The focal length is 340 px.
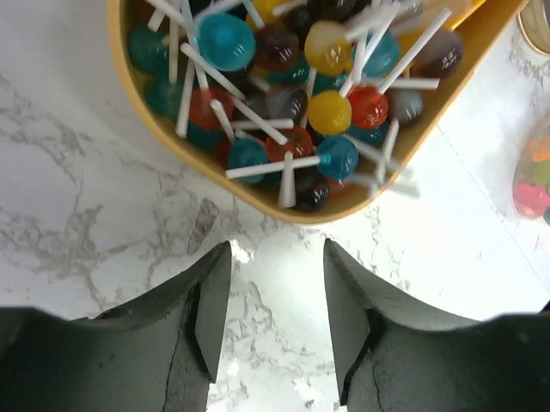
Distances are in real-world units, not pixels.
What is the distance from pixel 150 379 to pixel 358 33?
0.106 metres

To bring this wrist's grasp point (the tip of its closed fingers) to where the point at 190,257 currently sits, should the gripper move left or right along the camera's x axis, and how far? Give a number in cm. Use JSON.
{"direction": "left", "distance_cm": 3.8}

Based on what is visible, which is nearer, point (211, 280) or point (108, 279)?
point (211, 280)

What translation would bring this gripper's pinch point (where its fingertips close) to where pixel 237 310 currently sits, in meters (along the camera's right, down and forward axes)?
(-0.020, 0.033, 0.020)

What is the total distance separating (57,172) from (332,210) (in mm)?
99

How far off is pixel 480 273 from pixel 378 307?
0.203 metres

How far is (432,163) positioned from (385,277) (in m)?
0.072

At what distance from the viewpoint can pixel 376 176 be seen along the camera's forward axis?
0.396 feet

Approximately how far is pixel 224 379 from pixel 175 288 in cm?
11.5

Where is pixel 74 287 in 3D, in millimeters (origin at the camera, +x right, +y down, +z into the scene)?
(-83, 32, 135)

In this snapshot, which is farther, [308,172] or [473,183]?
[473,183]

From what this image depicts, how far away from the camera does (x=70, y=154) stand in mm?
118

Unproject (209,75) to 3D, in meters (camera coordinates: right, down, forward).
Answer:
(-0.023, -0.042, 0.108)

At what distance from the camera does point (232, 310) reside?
0.551ft

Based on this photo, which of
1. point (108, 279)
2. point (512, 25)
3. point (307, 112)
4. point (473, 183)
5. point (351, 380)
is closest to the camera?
point (351, 380)

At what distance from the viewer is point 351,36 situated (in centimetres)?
10.3

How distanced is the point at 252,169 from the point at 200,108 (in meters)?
0.025

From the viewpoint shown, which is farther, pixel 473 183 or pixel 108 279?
pixel 473 183

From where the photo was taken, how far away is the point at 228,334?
0.172m

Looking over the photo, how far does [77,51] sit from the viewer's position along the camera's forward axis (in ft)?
0.358

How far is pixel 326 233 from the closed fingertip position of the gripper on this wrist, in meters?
0.036

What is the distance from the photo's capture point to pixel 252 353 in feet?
0.601

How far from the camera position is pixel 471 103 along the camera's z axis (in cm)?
18.1

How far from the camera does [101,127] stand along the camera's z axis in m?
0.119

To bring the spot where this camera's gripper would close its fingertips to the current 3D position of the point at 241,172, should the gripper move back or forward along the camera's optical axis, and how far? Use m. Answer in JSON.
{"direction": "back", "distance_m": 0.039}

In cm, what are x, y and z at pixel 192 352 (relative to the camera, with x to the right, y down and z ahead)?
(-2.2, 3.7, 8.5)

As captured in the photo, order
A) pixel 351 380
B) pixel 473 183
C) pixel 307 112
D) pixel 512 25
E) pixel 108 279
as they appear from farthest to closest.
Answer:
pixel 473 183, pixel 512 25, pixel 108 279, pixel 307 112, pixel 351 380
